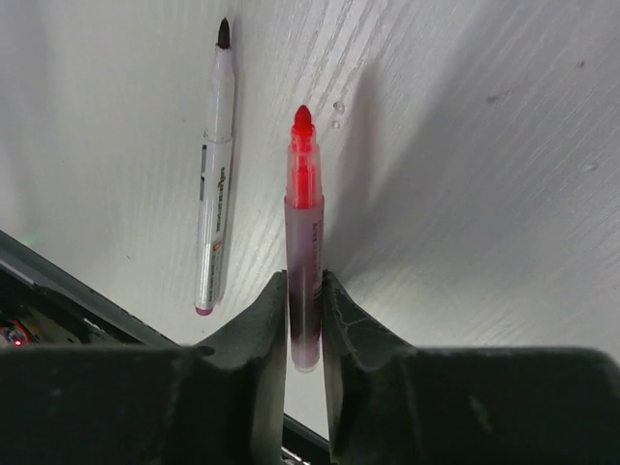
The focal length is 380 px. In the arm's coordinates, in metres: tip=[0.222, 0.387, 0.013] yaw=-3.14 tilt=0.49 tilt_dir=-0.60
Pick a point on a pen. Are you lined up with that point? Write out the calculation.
Pen: pixel (220, 104)
Where the gripper would land: (309, 270)
Gap right in the image ≈ -0.028 m
Gap up in the image ≈ 0.065 m
Image right, in the arm's axes = (cos(yaw), sin(yaw)) = (cos(-3.14), sin(-3.14)) = (-1.000, -0.002)
Image up, in the arm's axes = (-sin(yaw), cos(yaw)) = (0.002, -1.000)
Move = gap right × image right + gap up × image up = -0.028 × (-1.000, -0.002) + 0.065 × (0.002, -1.000) = (0.028, -0.065) m
Goal = tip + move = (0.222, 0.387) + (0.028, -0.065) = (0.250, 0.322) m
Distance to move = √(0.028² + (-0.065)²) = 0.071 m
Lined up (within 0.02 m)? 0.071 ≥ 0.02, so no
